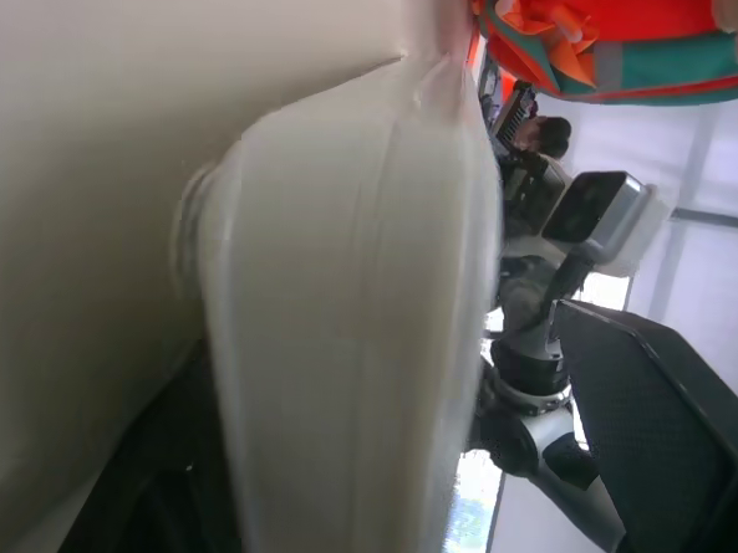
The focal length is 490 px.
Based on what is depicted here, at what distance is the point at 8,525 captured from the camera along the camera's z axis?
5.9 centimetres

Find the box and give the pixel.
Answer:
[349,354]

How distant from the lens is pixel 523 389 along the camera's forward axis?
1.203 feet

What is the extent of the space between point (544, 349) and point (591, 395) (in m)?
0.272

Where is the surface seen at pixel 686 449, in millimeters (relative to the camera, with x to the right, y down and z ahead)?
(41, 22, 63)

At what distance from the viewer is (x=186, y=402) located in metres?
0.063

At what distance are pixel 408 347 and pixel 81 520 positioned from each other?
44mm

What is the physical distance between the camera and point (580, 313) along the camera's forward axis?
9.2 cm

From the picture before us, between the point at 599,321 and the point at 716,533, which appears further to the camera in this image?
the point at 599,321

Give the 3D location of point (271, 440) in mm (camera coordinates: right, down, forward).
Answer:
(-12, 20, 58)

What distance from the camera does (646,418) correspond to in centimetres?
7.0

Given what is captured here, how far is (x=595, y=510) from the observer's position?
1.085ft

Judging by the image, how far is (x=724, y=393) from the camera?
0.065 metres

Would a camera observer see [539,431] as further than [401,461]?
Yes

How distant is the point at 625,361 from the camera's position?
76mm

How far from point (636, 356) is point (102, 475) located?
7.5cm

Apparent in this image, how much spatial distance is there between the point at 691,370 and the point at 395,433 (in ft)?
0.145
